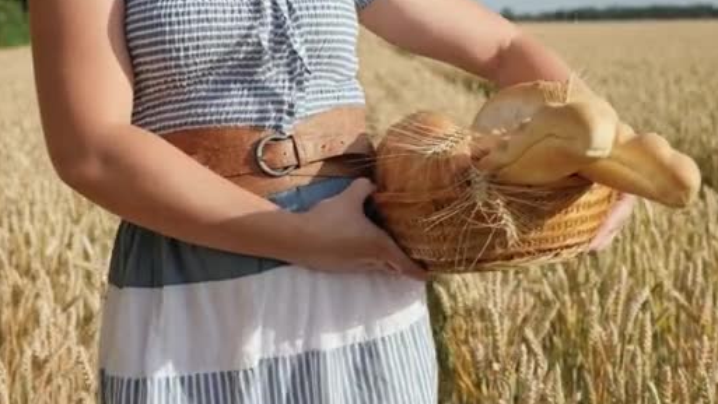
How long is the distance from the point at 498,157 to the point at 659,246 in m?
1.81

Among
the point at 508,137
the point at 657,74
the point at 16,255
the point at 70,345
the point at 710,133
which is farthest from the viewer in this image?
the point at 657,74

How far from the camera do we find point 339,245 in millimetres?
1316

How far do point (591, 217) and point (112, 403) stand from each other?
0.56 metres

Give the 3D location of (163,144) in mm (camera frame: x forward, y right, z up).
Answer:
(1290, -195, 57)

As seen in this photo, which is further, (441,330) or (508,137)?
(441,330)

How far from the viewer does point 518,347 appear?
2.23m

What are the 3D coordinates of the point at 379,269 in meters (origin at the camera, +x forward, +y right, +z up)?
(1.36, 0.02, -0.07)

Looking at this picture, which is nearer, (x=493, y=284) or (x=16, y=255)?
(x=493, y=284)

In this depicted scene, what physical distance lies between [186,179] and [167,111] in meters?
0.13

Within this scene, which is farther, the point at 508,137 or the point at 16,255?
the point at 16,255

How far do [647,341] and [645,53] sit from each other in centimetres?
2374

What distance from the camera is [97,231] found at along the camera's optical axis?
3884 millimetres

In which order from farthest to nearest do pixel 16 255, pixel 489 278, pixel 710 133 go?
pixel 710 133, pixel 16 255, pixel 489 278

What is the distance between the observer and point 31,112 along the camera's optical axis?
1078 cm

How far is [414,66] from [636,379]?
761 inches

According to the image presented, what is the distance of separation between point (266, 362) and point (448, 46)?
50cm

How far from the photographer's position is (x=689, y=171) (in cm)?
117

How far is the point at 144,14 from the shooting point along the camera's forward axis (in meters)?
1.33

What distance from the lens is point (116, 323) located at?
143 cm

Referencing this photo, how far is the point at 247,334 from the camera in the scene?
137cm

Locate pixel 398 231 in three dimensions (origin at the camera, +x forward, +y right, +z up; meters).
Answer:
(1.32, 0.04, -0.03)

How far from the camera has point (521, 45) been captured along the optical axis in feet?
5.36
